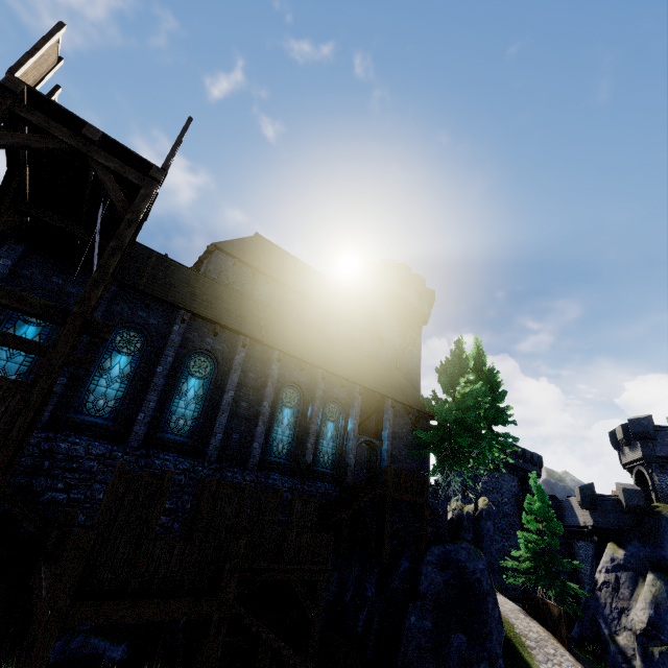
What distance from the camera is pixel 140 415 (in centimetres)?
1279

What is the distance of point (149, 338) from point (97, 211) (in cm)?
567

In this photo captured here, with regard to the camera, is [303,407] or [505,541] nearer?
[303,407]

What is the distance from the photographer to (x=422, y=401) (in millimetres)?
23297

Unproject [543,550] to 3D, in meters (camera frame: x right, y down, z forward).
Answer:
(17.43, 18.03, 27.81)

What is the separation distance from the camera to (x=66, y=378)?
38.2 ft

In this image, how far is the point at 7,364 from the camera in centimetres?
1114

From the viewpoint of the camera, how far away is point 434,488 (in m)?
53.2

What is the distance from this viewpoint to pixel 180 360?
1466cm

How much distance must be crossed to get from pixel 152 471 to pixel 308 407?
8.10 m

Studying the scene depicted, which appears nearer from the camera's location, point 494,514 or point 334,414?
point 334,414

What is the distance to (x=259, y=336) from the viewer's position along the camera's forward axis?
17.2 metres

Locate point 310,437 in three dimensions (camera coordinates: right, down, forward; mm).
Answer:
(-1230, 5441, 17500)

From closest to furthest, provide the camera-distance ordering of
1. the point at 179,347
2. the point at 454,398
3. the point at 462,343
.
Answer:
the point at 179,347 → the point at 454,398 → the point at 462,343

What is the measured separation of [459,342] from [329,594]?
57.9ft

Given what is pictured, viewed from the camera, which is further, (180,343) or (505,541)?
(505,541)

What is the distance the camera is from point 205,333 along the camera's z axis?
15.7 metres

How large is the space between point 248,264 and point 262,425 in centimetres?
1051

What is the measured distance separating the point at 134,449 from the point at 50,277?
7151 millimetres

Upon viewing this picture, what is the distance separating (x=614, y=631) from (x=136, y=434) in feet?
108

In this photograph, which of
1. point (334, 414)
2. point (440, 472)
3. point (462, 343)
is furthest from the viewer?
point (462, 343)

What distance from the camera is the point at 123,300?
45.5 ft

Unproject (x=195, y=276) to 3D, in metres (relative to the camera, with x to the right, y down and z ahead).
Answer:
(-7.26, -3.04, 17.53)
